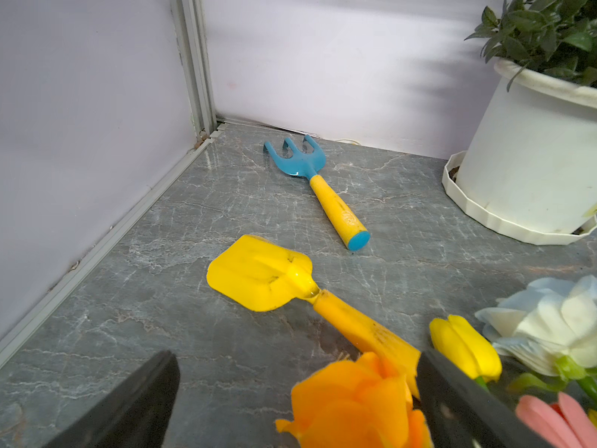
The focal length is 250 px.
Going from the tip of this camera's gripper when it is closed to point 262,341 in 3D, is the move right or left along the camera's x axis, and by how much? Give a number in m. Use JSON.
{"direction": "left", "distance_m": 0.026}

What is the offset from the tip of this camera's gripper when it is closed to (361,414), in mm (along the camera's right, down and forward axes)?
(29, 29, 15)

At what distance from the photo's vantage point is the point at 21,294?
218 mm

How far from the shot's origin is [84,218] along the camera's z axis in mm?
267

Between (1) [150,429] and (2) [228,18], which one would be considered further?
(2) [228,18]

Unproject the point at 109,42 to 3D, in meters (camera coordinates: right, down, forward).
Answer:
(-0.209, -0.188, 0.270)

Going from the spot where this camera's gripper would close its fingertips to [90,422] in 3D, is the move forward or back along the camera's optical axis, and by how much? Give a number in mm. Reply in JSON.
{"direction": "back", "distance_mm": 35}

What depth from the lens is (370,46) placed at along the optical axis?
35.8cm

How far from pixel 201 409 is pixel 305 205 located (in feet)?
0.674

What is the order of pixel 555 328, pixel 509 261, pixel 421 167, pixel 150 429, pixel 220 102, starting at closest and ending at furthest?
1. pixel 150 429
2. pixel 555 328
3. pixel 509 261
4. pixel 421 167
5. pixel 220 102

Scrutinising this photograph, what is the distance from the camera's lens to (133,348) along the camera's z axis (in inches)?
7.11

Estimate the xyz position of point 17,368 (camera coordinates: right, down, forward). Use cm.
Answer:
(-19.1, 9.2, 16.7)

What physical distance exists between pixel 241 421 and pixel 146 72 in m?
0.384

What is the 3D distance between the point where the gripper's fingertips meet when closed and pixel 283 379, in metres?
0.094

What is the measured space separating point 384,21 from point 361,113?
0.114 metres

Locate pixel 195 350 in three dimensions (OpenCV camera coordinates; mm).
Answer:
(-75, 86, 183)

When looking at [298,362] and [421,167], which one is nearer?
[298,362]

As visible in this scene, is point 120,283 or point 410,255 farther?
point 410,255

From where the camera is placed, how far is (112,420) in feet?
0.206

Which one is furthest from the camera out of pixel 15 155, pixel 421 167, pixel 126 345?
pixel 421 167

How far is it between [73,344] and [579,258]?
0.478 metres

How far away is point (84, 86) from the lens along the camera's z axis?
25.0cm

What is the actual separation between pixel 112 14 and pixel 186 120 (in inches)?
6.11

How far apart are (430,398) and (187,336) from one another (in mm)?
165

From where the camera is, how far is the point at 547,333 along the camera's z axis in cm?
15.8

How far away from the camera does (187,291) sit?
215 mm

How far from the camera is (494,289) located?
23.9 cm
